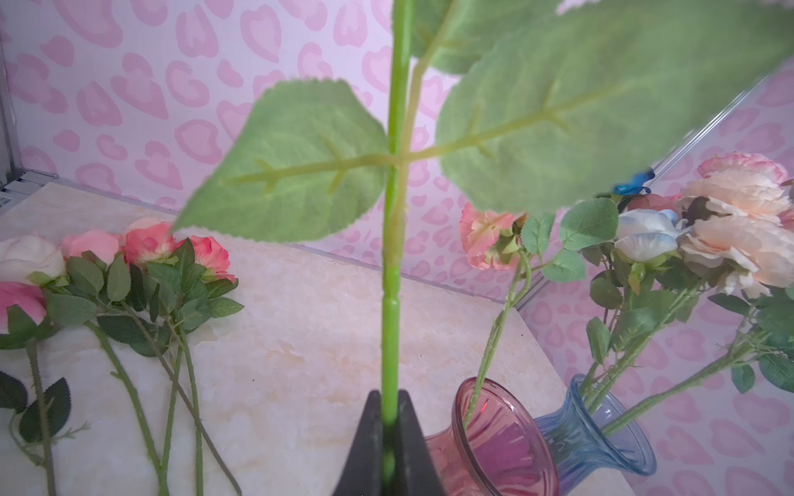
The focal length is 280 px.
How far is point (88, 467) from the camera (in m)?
0.25
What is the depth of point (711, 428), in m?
0.55
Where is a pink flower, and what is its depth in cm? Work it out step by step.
Location: (150, 243)
Endpoints: (145, 217), (152, 261)
Size in the image = sqrt((152 - 145)**2 + (261 - 217)**2) = 45 px
True size ~ 6.8 cm
Depth = focal length * true size / size in the image = 280 * 6.8 / 45 = 42.3 cm
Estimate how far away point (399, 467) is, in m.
0.07
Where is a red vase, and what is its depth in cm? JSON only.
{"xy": [503, 450], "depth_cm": 25.5}
